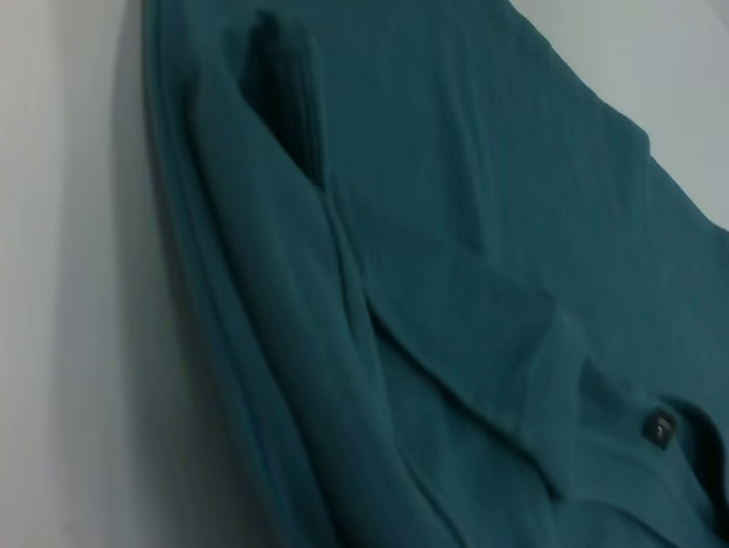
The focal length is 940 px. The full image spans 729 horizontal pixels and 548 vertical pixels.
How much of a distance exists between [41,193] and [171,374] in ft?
0.16

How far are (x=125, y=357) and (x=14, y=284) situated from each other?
29mm

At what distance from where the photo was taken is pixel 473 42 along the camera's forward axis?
0.45 metres

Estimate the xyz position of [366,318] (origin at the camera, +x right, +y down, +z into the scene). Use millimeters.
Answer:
(0, 13, 280)

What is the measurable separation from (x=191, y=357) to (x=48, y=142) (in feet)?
0.20

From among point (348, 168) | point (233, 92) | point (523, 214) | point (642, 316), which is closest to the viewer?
point (233, 92)

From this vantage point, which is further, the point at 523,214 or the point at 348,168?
the point at 523,214

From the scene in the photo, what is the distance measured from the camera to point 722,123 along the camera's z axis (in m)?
0.86

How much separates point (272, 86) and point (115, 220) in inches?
3.55

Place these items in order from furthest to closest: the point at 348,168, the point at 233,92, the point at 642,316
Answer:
the point at 642,316 > the point at 348,168 > the point at 233,92

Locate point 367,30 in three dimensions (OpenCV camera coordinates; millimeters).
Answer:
(1, -94, 372)

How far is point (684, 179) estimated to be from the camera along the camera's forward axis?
67.6 centimetres

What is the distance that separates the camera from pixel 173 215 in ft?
0.78

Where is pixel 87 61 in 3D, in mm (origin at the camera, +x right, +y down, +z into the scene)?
(-70, -53, 239)

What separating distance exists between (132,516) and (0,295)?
52 millimetres

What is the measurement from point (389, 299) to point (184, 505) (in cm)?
11.5

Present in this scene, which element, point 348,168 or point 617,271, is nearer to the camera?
point 348,168

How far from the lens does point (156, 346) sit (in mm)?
217

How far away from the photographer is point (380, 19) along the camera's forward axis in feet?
1.26

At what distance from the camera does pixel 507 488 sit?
0.985ft

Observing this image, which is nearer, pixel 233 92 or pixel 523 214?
pixel 233 92

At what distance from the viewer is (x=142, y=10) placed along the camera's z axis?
0.27 m

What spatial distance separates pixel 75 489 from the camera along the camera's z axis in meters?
0.18
